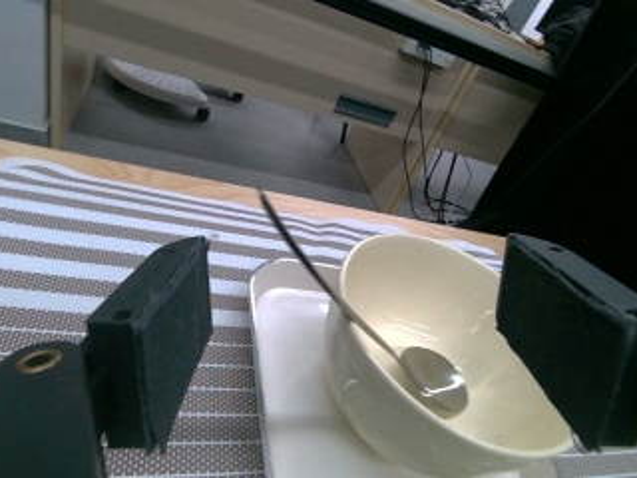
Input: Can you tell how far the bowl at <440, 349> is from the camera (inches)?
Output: about 9.9 inches
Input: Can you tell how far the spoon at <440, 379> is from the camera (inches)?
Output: about 9.2 inches
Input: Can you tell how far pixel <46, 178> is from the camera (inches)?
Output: about 10.9 inches
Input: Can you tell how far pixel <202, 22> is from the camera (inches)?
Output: about 43.8 inches
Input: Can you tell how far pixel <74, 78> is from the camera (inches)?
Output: about 51.1 inches
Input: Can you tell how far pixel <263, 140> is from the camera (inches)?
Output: about 70.5 inches
